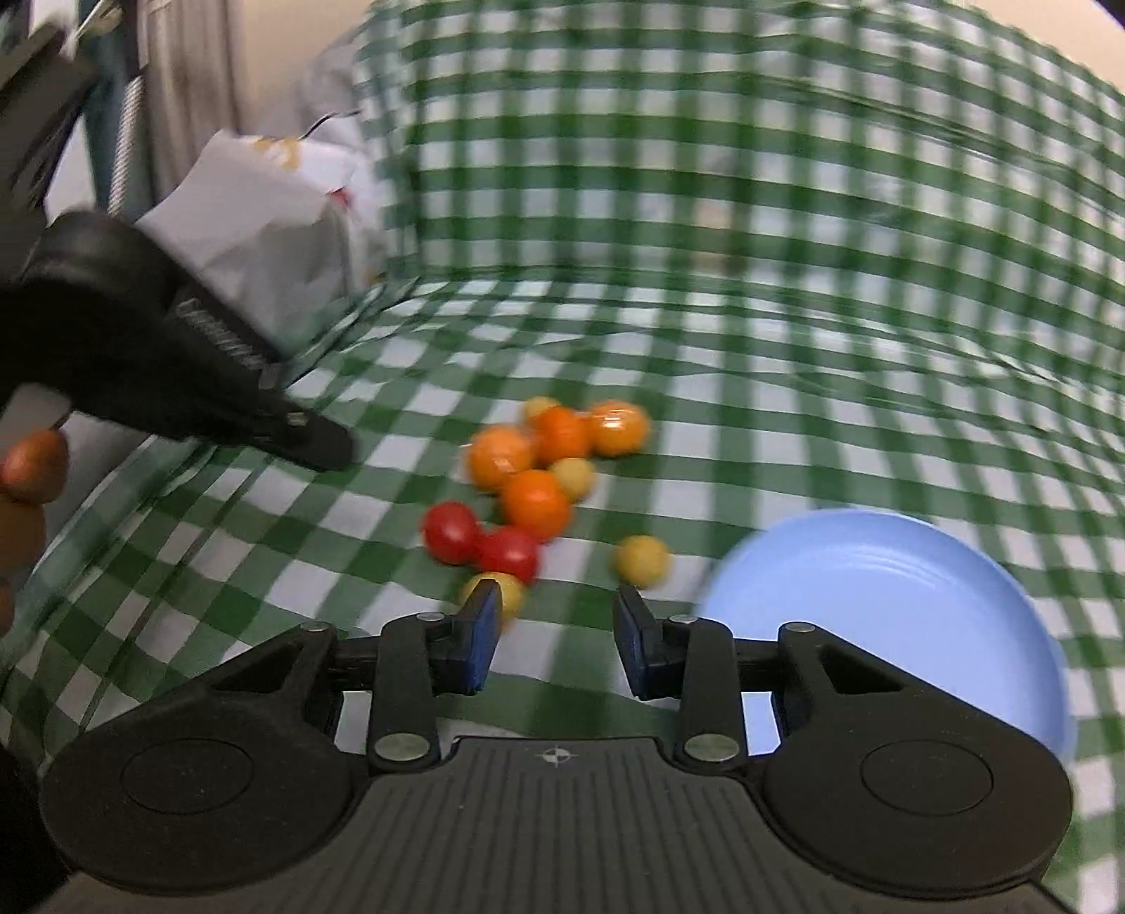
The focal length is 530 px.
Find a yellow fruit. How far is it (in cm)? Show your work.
Location: (642, 560)
Edges: (614, 562), (670, 562)
Apparent size = 670 − 614 = 56 px
Actual size ≈ 2.8 cm
Depth = focal length × actual size / apparent size = 530 × 2.8 / 56 = 26.5 cm
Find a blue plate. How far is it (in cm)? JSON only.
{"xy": [900, 588], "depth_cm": 23.4}
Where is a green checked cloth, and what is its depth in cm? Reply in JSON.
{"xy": [834, 236], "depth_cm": 45.6}
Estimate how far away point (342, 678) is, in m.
0.083
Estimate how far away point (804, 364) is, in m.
0.409
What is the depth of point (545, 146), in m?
0.483
